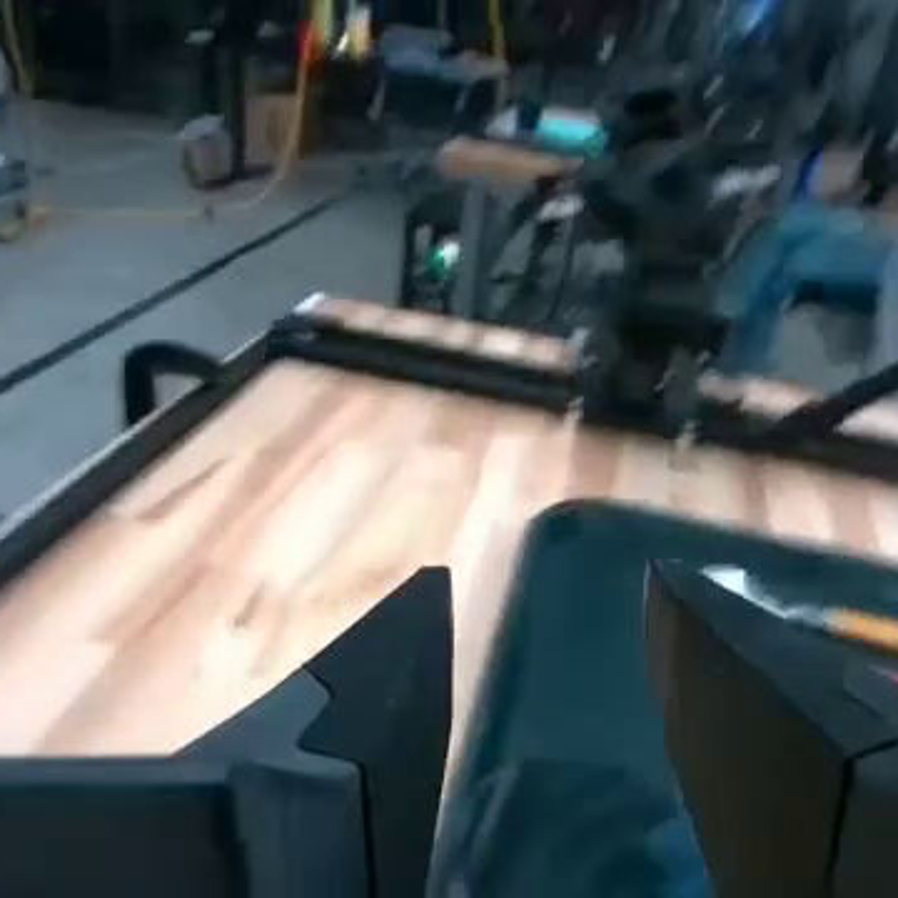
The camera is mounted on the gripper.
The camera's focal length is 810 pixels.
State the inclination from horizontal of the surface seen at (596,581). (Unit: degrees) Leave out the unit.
1
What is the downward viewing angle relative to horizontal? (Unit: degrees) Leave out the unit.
31
